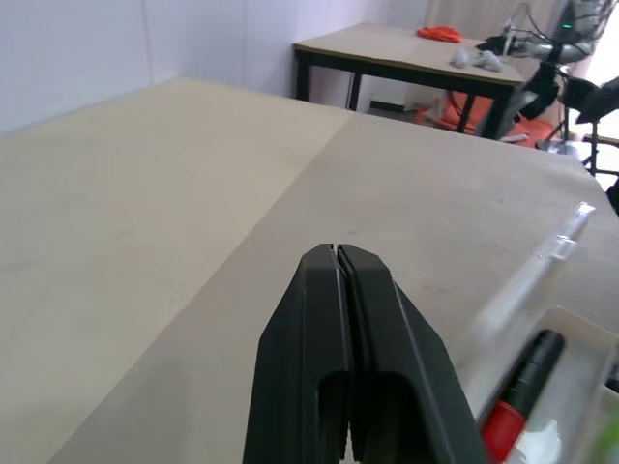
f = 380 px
point column 536, row 357 z distance from camera: 23 cm
straight-line distance point column 45, row 301 to point column 536, row 357: 33 cm
Distance (point column 348, row 306, point column 191, row 292): 24 cm
which nearer point column 45, row 301 or point column 601, row 189: Point column 45, row 301
